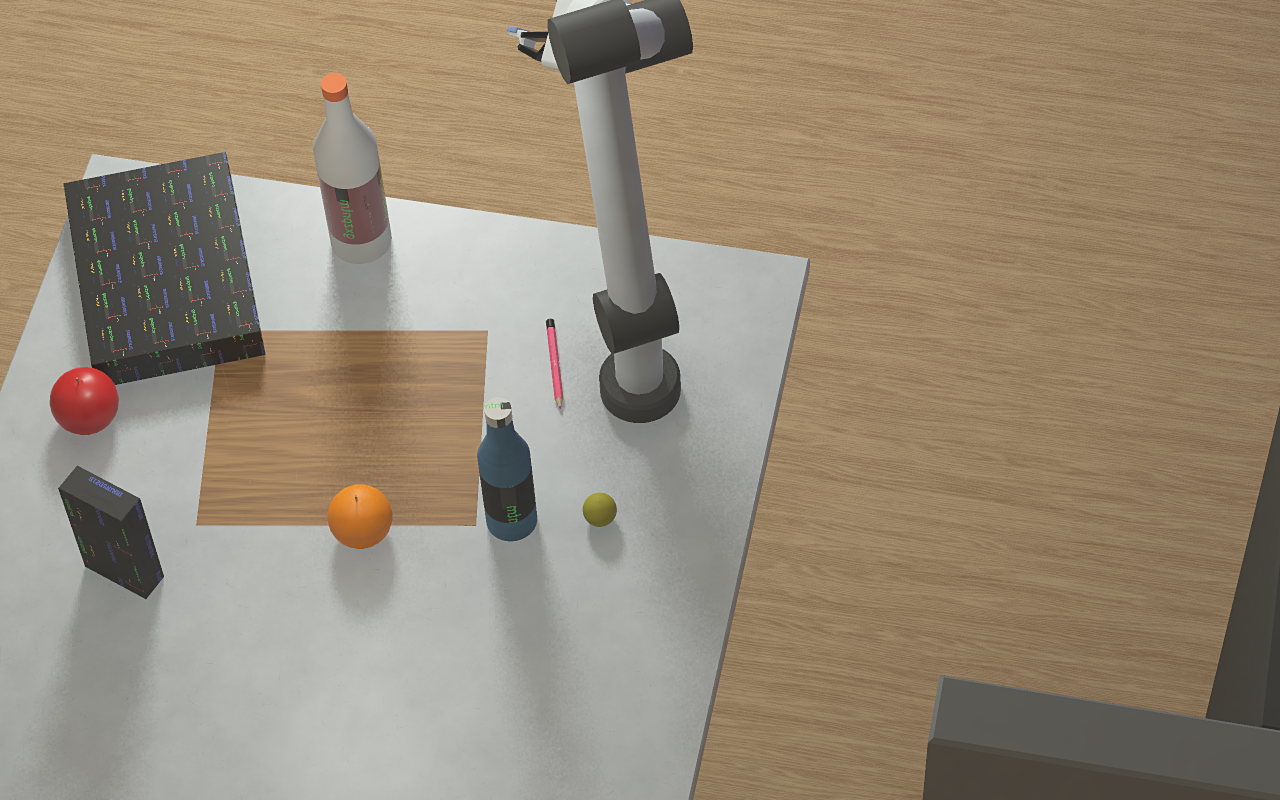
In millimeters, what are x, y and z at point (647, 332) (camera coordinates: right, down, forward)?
(9, -77, 3609)

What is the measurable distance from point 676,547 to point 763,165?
4.127 ft

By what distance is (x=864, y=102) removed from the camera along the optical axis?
4837 millimetres

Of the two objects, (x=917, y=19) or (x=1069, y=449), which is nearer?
(x=1069, y=449)

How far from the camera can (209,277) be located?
150.38 inches

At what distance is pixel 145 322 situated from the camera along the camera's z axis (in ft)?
12.418

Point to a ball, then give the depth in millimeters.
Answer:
(599, 509), 3630 millimeters

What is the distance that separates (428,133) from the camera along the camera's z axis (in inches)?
190.21

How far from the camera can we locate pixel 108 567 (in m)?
3.613

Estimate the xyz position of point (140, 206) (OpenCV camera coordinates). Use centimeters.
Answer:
(-61.6, -23.9, 388.5)

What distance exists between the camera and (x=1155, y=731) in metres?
2.637

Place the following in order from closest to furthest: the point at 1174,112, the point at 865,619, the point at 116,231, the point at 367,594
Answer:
the point at 367,594 < the point at 116,231 < the point at 865,619 < the point at 1174,112

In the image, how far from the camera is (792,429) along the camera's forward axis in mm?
4503

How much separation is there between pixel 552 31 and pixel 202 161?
726mm

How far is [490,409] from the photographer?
3.478 metres

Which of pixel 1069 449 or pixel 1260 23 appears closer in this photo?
pixel 1069 449

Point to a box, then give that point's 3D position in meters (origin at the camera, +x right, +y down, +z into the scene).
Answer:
[163, 269], at (-0.579, -0.159, 3.829)

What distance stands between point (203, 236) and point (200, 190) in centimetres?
7.2

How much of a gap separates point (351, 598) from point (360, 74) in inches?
58.43
